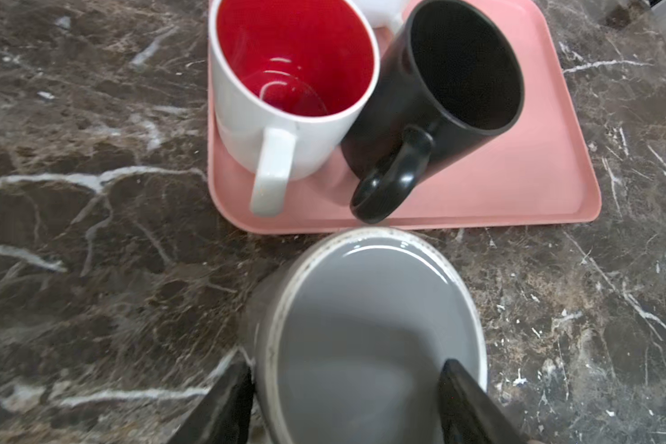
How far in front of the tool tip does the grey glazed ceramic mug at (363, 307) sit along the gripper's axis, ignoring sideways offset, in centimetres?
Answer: 0.9 centimetres
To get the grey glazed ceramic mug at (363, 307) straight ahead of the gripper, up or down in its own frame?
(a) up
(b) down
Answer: (a) up
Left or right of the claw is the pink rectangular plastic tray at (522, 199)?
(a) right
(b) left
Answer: (a) right
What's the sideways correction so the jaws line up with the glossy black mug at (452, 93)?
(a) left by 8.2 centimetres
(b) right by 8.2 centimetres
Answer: (b) right by 8.2 centimetres
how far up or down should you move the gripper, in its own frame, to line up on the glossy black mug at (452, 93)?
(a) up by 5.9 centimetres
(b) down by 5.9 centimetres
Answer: (a) up by 5.9 centimetres
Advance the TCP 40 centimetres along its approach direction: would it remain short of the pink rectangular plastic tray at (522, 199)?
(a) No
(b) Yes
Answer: (a) No
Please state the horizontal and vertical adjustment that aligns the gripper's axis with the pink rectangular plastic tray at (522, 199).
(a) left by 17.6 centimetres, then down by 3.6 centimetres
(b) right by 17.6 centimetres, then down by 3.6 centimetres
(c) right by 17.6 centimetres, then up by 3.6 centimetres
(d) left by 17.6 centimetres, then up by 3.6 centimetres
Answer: (b) right by 17.6 centimetres, then down by 3.6 centimetres
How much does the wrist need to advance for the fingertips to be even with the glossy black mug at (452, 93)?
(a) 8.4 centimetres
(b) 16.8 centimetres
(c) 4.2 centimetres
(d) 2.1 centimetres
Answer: (b) 16.8 centimetres
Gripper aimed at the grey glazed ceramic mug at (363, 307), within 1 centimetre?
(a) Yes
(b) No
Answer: (b) No
